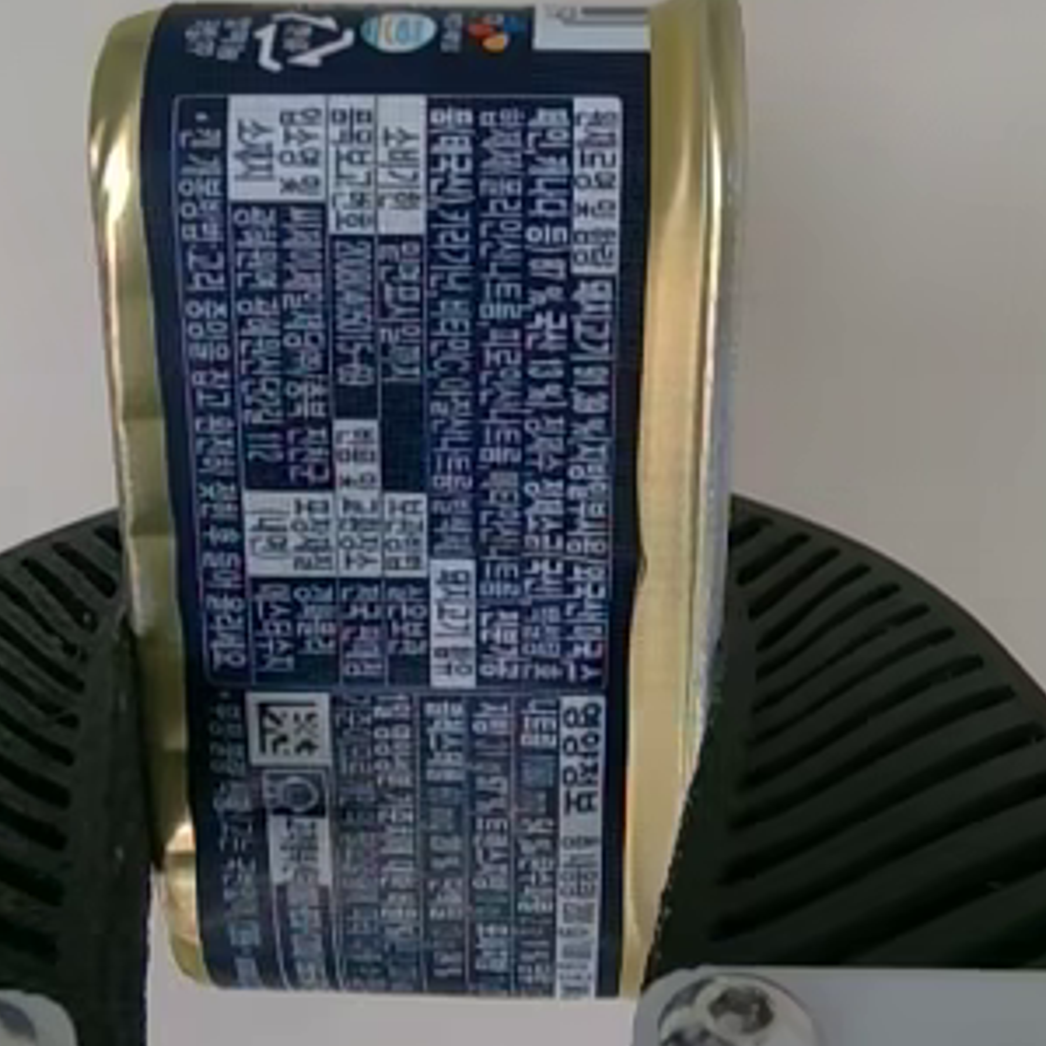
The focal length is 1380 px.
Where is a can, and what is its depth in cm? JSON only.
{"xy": [418, 243], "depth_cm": 9.9}
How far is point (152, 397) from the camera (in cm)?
10.2
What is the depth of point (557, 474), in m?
0.102
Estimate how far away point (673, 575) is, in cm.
10.4
